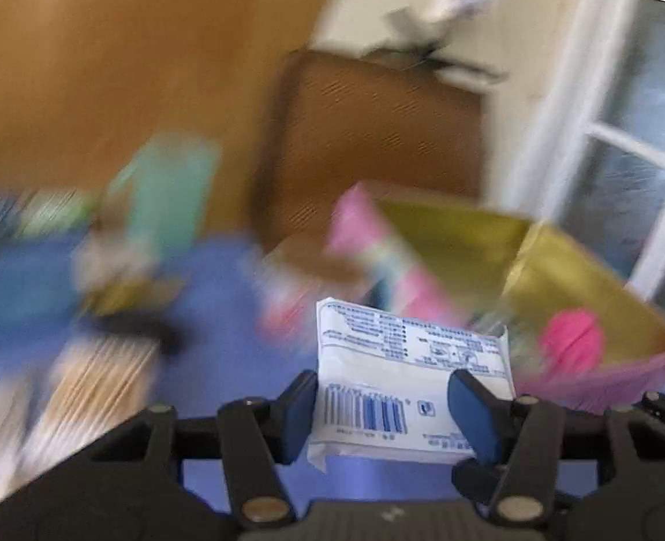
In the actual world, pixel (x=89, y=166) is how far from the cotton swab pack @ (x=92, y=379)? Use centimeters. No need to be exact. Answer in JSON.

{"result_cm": 33}

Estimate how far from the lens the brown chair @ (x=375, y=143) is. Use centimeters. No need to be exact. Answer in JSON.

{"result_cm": 55}

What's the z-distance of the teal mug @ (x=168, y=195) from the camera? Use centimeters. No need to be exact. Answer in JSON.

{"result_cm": 41}

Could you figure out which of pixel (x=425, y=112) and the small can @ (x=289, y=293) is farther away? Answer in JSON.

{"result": "pixel (x=425, y=112)"}

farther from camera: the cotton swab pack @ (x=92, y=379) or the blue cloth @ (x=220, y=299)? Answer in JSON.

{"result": "blue cloth"}

